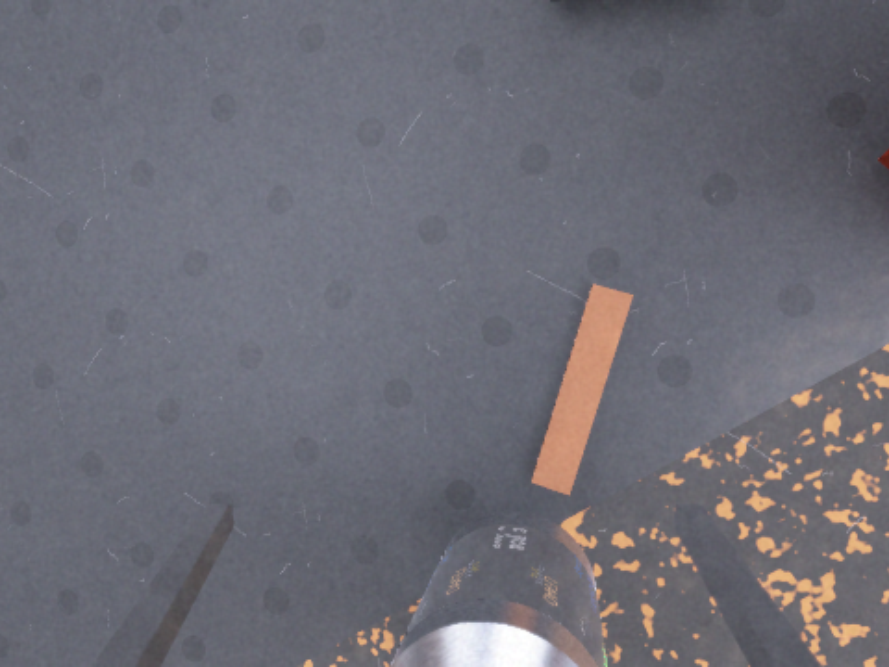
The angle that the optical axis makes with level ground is 79°.
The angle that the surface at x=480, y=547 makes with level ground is 90°.
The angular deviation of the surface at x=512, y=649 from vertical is 33°.
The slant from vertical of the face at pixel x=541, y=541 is 0°.
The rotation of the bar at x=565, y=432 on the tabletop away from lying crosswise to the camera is 74°.
